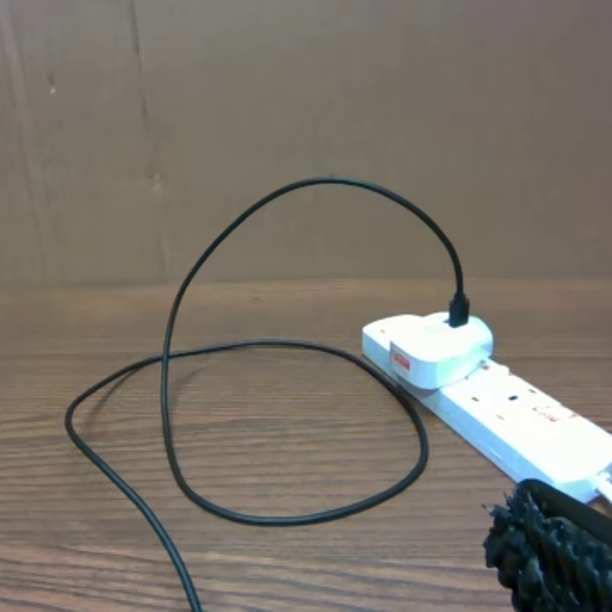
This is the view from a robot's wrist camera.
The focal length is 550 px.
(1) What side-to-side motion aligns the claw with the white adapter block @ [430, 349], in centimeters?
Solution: 12.9 centimeters right.
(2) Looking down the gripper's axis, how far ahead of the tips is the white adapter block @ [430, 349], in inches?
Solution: ~10.3 inches.
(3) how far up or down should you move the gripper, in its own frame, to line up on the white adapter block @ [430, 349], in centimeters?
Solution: 11.5 centimeters down.
